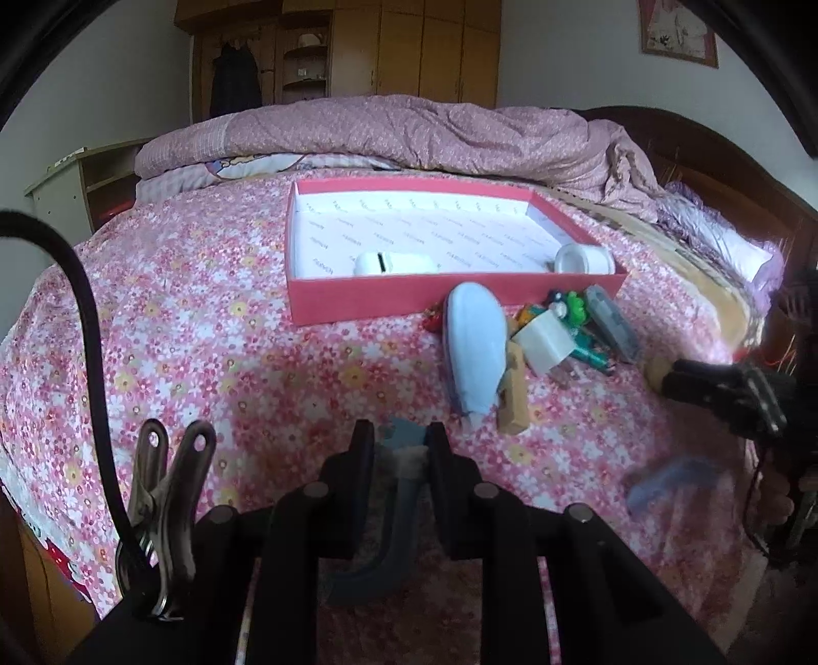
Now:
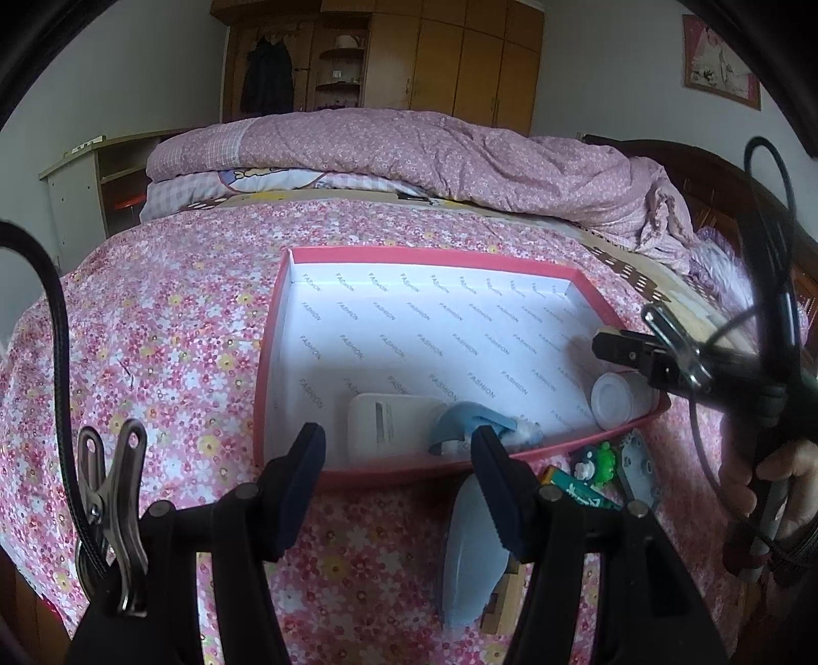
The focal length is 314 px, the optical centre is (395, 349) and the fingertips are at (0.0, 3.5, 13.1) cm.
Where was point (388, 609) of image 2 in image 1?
[407, 407]
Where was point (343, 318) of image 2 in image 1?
[342, 226]
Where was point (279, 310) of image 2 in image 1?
[291, 224]
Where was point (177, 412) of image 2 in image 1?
[207, 297]
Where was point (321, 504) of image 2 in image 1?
[338, 329]
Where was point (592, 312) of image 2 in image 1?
[551, 222]
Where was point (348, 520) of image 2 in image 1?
[362, 338]
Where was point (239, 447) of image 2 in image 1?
[265, 305]
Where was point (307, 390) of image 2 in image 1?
[319, 265]
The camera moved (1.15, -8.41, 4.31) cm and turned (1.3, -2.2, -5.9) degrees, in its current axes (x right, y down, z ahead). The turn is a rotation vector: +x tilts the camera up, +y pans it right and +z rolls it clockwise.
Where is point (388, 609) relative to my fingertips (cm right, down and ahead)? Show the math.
Match in image 1: (407, 407)
Lens distortion: too large to triangulate
Depth by eye ≈ 10.4 cm
Right of the camera ≈ -0.3 cm
Down from the camera ≈ 11.6 cm
Offset = (right, down, depth) − fingertips = (-0.3, 11.6, 10.4) − (0.0, 3.5, 13.1) = (-0.3, 8.1, -2.7) cm
Between the fingers? no
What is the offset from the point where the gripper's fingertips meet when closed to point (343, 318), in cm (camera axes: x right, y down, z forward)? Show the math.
Match in image 1: (342, 226)
Lens distortion: too large to triangulate
Depth by eye ≈ 22.1 cm
Right of the camera = (x − centre x) × depth ÷ focal length = (343 − 395) × 22.1 ÷ 314 = -3.7 cm
Down from the camera = (y − centre y) × depth ÷ focal length = (318 − 349) × 22.1 ÷ 314 = -2.2 cm
Offset = (right, down, depth) − fingertips = (-3.7, -2.2, 22.1) − (0.0, 3.5, 13.1) = (-3.7, -5.7, 9.0) cm
Between the fingers? no
